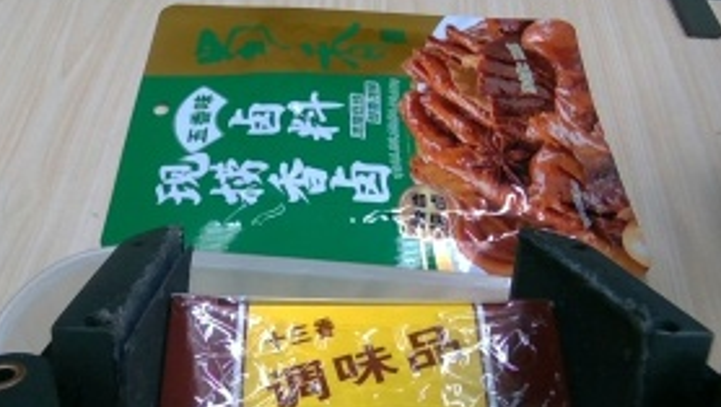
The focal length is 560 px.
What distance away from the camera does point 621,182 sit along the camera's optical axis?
275 mm

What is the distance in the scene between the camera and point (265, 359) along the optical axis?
0.259 ft

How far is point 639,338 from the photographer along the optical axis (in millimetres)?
70

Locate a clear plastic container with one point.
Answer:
(63, 276)

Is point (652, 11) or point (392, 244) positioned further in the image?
point (652, 11)

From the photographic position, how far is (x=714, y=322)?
24.4 centimetres

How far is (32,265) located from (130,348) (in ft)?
0.588

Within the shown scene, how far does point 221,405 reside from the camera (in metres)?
0.075

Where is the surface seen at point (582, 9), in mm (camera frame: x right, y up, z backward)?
(131, 115, -356)

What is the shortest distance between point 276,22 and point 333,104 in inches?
2.88

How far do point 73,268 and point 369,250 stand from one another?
0.437 ft

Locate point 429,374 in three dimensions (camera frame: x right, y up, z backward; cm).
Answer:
(1.0, -2.5, -8.1)

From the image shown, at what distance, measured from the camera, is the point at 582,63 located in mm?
320

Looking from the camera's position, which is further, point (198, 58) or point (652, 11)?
point (652, 11)

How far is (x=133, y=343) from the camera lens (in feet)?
0.219

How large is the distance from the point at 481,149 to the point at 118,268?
21.0cm

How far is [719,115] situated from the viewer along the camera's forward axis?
0.317 m

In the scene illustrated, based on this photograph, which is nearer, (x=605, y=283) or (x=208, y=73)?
(x=605, y=283)
